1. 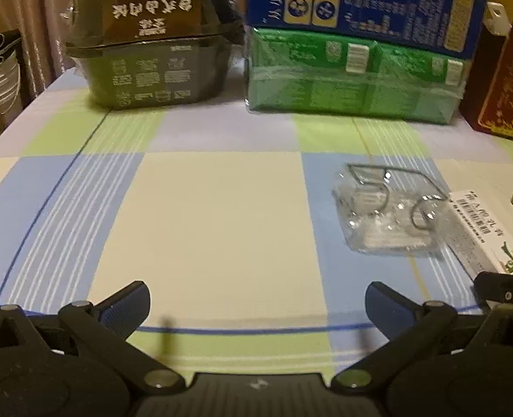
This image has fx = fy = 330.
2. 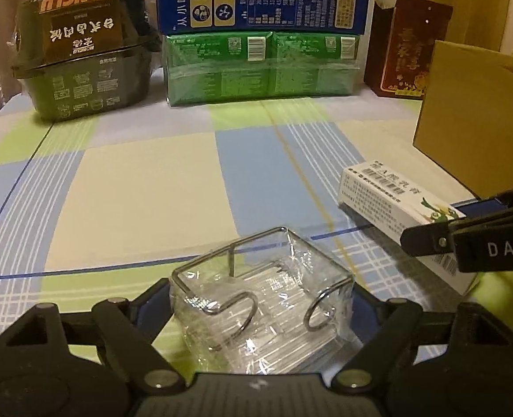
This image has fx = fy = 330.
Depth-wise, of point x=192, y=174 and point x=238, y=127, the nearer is point x=192, y=174.
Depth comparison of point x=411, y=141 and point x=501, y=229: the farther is point x=411, y=141.
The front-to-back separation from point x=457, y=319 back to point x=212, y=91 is 32 cm.
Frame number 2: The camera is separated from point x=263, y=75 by 40 cm.
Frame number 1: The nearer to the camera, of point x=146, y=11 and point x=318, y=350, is point x=318, y=350.
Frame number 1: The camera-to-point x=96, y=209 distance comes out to 23 cm.
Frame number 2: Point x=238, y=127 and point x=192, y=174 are 10 cm apart.
